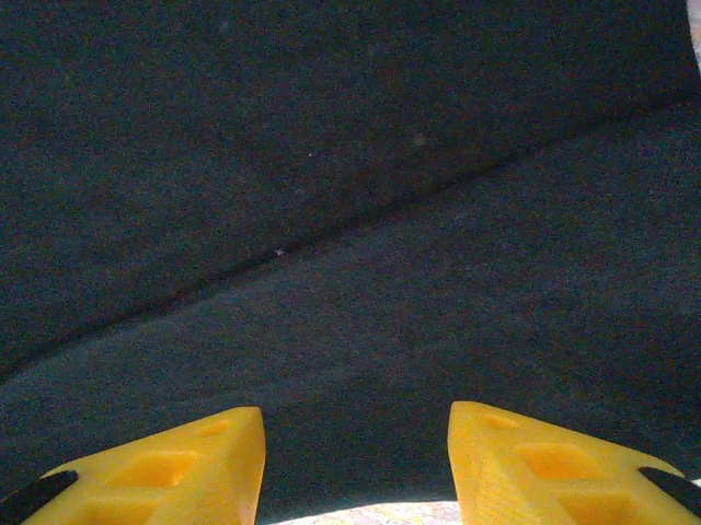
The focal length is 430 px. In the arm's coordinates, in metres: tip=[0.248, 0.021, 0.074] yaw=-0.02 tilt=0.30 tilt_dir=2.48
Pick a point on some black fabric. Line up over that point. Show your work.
Black fabric: at (188, 139)
Going straight down, the gripper lands at: (397, 319)
Offset right in the picture ≈ -0.072 m
Offset up in the picture ≈ 0.063 m
Picture right, in the arm's axes = (cos(yaw), sin(yaw)) = (cos(-0.02), sin(-0.02)) = (1.000, -0.020)
Picture up, in the arm's axes = (-sin(yaw), cos(yaw)) = (0.020, 1.000)
Move = offset right * picture right + offset up * picture up = -0.072 * (1.000, -0.020) + 0.063 * (0.020, 1.000) = (-0.071, 0.064) m
Goal = tip + move = (0.248, 0.021) + (-0.071, 0.064) = (0.177, 0.085) m
Length of the move = sqrt((-0.071)^2 + 0.064^2) = 0.096 m
Lined up before moving (within 0.02 m)? 0.096 >= 0.02, so no
